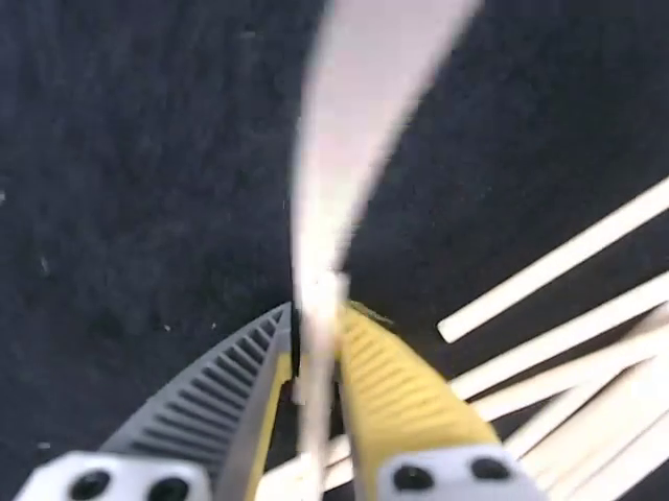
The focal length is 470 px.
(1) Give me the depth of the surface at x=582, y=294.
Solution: About 0.122 metres from the camera.
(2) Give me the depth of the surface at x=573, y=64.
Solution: About 0.104 metres from the camera.
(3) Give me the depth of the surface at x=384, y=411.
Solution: About 0.091 metres from the camera.
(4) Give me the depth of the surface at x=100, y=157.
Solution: About 0.104 metres from the camera.
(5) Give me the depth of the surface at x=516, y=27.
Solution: About 0.101 metres from the camera.
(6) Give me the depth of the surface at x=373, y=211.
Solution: About 0.111 metres from the camera.
